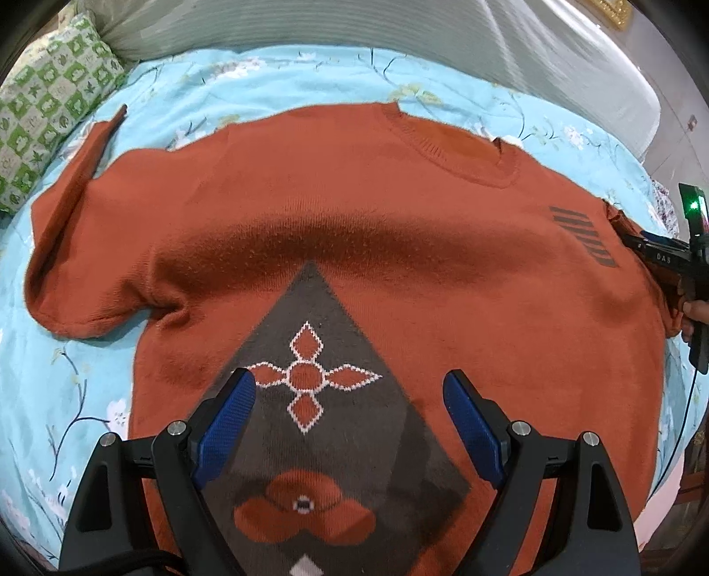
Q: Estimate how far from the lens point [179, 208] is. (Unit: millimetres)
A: Roughly 135 millimetres.
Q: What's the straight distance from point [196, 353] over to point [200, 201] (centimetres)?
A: ~9 centimetres
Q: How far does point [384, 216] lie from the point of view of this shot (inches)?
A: Roughly 6 inches from the viewpoint.
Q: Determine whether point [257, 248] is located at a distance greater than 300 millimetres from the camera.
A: no
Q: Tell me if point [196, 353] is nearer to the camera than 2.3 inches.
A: no
